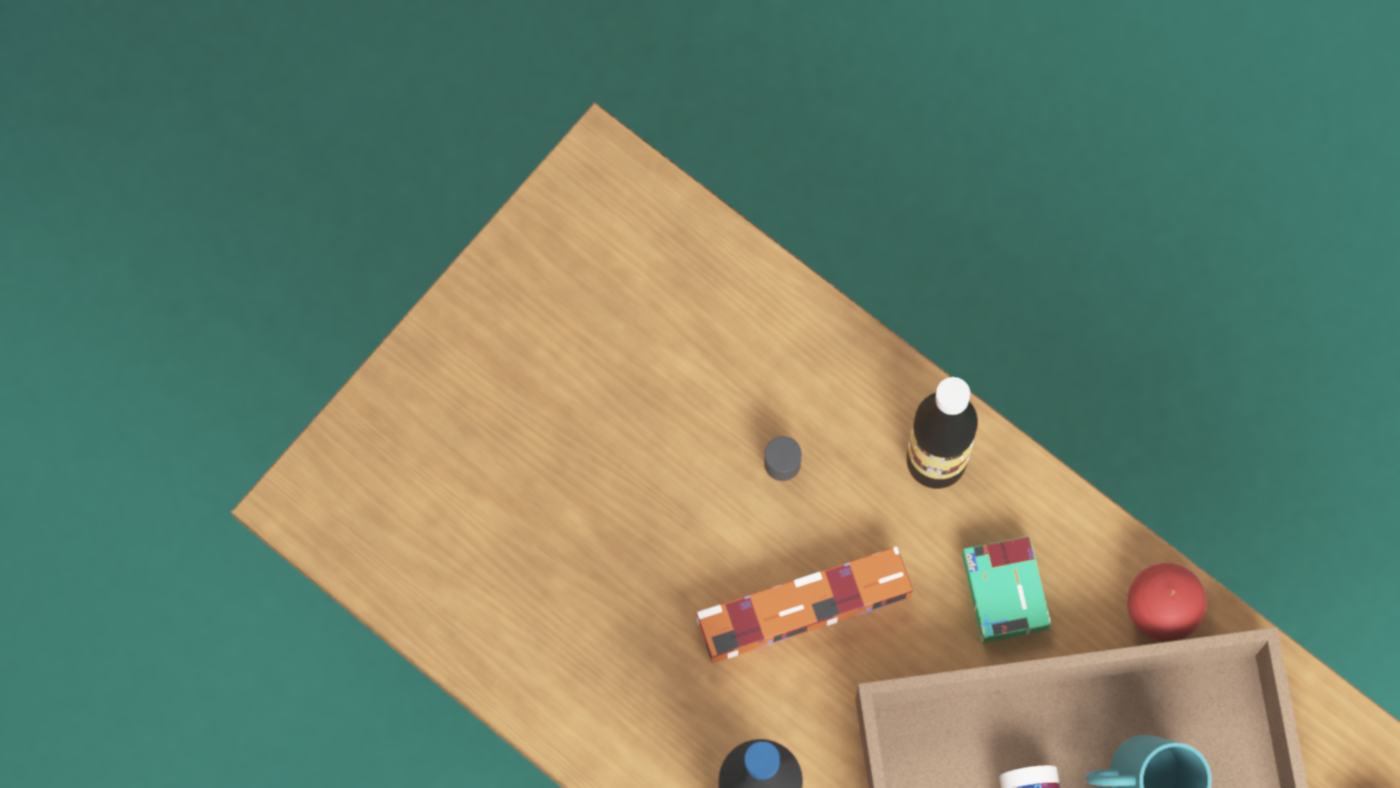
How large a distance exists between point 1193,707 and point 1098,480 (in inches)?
33.17

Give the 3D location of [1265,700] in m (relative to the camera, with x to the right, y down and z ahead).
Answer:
(0.543, 0.294, 2.991)

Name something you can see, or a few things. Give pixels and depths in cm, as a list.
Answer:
- cylinder (782, 458): 303.5 cm
- box (1006, 589): 300.6 cm

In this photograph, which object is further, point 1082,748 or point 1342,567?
point 1342,567

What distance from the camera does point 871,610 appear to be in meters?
3.027

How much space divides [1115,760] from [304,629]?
1201 millimetres

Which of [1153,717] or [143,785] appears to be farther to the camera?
[143,785]

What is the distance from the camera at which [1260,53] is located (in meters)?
3.974

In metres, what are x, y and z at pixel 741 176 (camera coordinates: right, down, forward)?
(0.052, -0.274, 3.932)

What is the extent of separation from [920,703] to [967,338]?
3.119 feet

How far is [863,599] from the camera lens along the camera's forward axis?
2.996 m

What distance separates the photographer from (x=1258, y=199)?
391.8 centimetres

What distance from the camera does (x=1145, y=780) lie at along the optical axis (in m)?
2.960

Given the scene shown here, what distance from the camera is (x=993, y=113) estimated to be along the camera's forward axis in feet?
12.970

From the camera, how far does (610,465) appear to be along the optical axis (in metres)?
3.072

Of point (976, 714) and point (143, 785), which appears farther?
point (143, 785)

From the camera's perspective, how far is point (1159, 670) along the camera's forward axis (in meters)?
3.008

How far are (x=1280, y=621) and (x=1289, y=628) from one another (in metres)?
0.014
